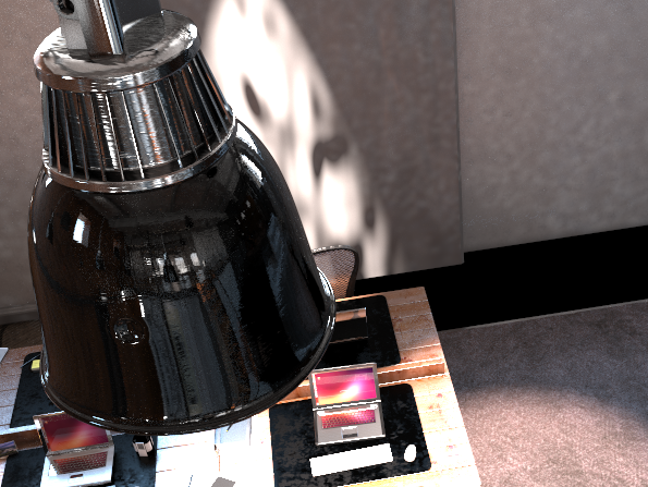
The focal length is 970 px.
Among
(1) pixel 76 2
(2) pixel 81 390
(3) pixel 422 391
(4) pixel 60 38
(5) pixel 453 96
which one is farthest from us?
(5) pixel 453 96

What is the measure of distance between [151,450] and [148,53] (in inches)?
179

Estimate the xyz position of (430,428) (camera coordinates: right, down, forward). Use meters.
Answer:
(0.60, 1.04, 5.35)

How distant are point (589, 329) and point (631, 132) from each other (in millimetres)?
1619

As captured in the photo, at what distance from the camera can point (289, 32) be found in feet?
20.8

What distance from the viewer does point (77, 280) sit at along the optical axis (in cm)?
125

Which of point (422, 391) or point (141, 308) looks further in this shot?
point (422, 391)

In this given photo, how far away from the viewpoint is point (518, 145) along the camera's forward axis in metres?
7.35

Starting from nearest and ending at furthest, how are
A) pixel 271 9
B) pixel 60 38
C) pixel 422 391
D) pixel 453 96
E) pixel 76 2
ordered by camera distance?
pixel 76 2
pixel 60 38
pixel 422 391
pixel 271 9
pixel 453 96

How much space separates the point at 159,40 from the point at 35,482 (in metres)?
4.68

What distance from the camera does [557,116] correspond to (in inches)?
285

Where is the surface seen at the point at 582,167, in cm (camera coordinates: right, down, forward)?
(203, -60, 752)

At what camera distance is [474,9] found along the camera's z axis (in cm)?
670

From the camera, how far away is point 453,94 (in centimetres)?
668

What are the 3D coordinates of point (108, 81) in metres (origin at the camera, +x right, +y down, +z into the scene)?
(-0.25, -0.19, 1.15)

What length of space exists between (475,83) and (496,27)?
0.44m

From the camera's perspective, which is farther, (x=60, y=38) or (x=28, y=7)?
(x=28, y=7)

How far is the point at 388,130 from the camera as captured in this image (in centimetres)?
680

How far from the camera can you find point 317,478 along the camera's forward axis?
16.9 feet

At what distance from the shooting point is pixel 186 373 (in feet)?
4.21

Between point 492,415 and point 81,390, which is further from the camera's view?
point 492,415

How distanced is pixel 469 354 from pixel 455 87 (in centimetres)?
189

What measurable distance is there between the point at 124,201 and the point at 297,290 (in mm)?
283
